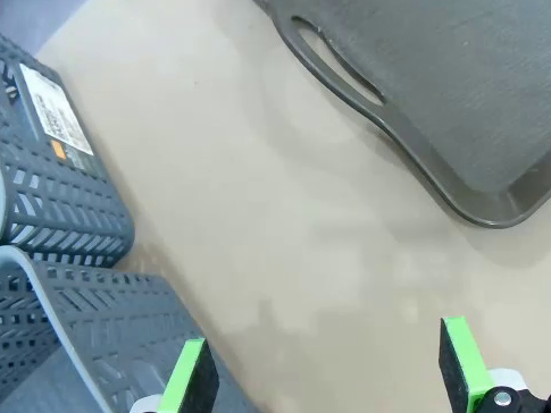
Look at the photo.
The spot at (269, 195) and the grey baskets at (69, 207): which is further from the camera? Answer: the spot at (269, 195)
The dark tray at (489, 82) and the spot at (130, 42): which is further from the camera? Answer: the spot at (130, 42)
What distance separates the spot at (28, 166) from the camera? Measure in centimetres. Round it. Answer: 19 centimetres
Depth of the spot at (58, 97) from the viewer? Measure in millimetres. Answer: 292 millimetres
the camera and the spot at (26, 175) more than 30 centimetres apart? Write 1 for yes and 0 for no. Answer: 0
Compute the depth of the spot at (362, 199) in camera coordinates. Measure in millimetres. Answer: 244 millimetres
